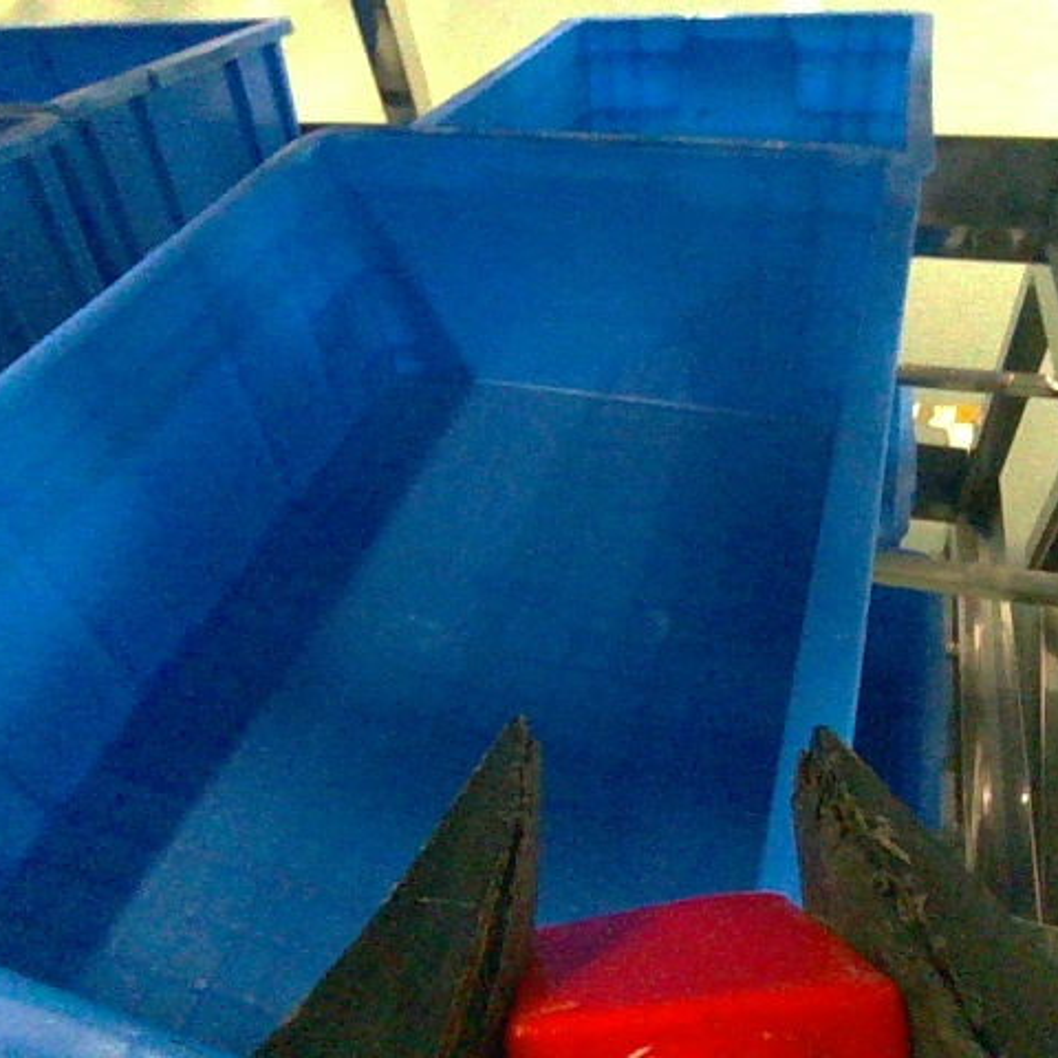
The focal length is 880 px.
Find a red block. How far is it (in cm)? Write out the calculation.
Location: (737, 975)
Opposite edges: (525, 975), (882, 975)
Span in the image = 882 - 525 = 357 px
Physical span ≈ 3.2 cm
Depth = focal length × physical span / span in the image = 880 × 3.2 / 357 = 7.9 cm
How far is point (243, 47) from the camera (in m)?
0.844
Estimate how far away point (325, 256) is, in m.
0.500
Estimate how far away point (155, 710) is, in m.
0.420
